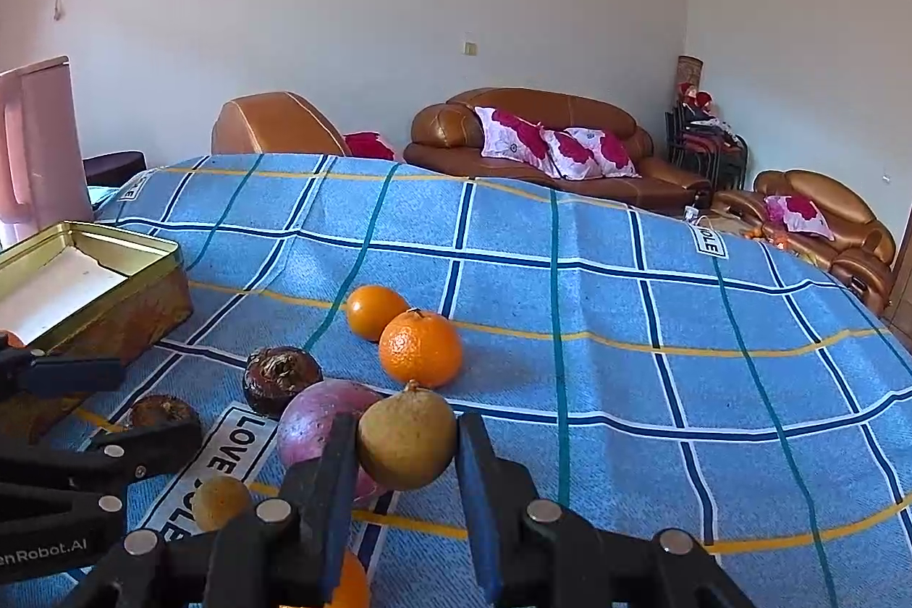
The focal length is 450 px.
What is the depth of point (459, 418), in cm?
11.3
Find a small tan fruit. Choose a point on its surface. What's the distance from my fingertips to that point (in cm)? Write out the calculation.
Where the fingertips would meet: pixel (407, 433), depth ≈ 12.9 cm
Small tan fruit: pixel (407, 439), depth ≈ 10.5 cm
Ahead = object depth − fingertip depth = 10.5 − 12.9 = -2.4 cm
Right of the fingertips ≈ 0.0 cm
Down from the fingertips ≈ -0.5 cm
Distance = √(ahead² + right² + down²) = √((-2.4)² + 0.0² + (-0.5)²) = 2.5 cm
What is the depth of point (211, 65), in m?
2.005
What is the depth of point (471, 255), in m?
0.352
